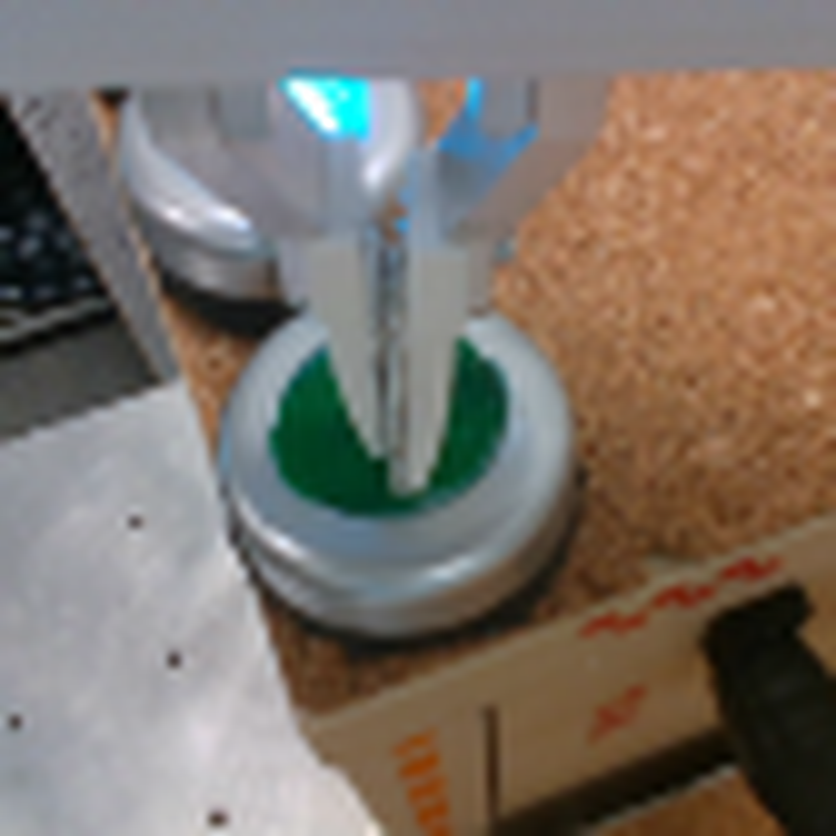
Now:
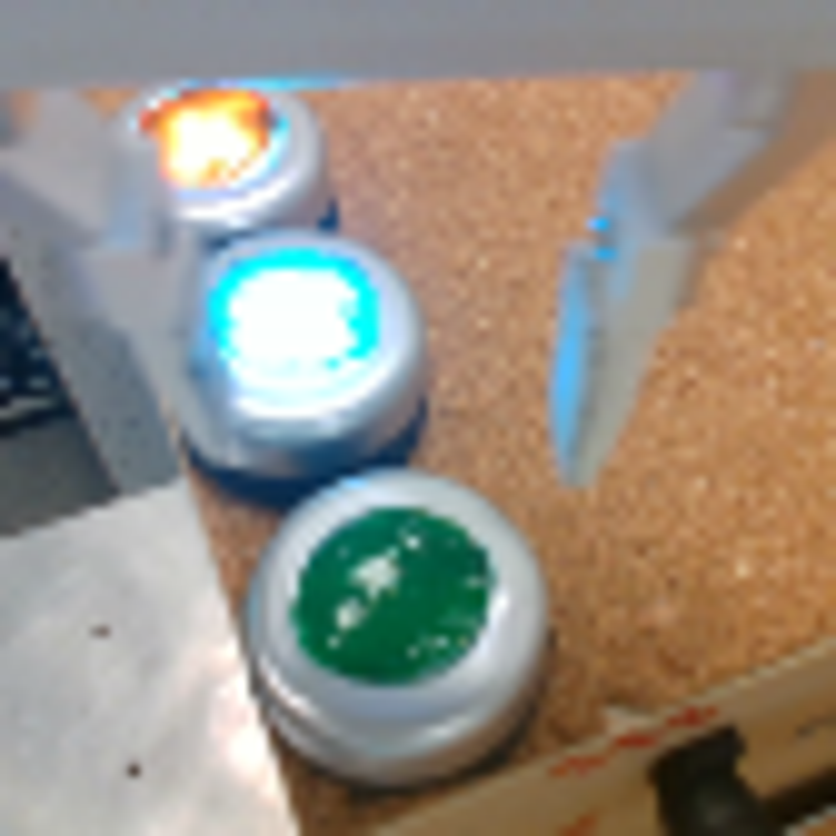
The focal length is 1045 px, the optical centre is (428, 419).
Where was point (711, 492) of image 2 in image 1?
[775, 312]
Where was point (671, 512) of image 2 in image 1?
[727, 336]
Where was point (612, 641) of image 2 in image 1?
[652, 483]
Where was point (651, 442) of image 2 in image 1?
[705, 256]
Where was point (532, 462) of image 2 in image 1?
[560, 283]
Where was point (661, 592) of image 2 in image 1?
[713, 426]
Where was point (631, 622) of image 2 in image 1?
[677, 460]
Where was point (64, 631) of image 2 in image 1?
[99, 523]
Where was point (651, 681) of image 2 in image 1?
[701, 525]
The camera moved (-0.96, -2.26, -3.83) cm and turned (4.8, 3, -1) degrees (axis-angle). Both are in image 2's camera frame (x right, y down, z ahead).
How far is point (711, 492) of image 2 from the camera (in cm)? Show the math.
Match in image 1: (775, 312)
Lens distortion: small
Without the rotation = (775, 312) rotated by (-4.8, -3, 1) degrees = (715, 406)
Disparity in y = 406 − 492 = -86 px
Pixels from centre = 406 − 419 = -13 px
Depth = (focal length × move down − pixels from centre × move ahead) ÷ disparity = (1045 × (-2.26) − (-13) × (-3.83)) ÷ (-86) = (-2361.7 − 49.79) ÷ (-86) = -2411.49 ÷ (-86) = 28.0 cm
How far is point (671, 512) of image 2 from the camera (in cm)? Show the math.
Match in image 1: (727, 336)
Lens distortion: small
Without the rotation = (727, 336) rotated by (-4.8, -3, 1) degrees = (668, 429)
Disparity in y = 429 − 512 = -83 px
Pixels from centre = 429 − 419 = 10 px
Depth = (focal length × move down − pixels from centre × move ahead) ÷ disparity = (1045 × (-2.26) − 10 × (-3.83)) ÷ (-83) = (-2361.7 − (-38.3)) ÷ (-83) = -2323.4 ÷ (-83) = 28.0 cm
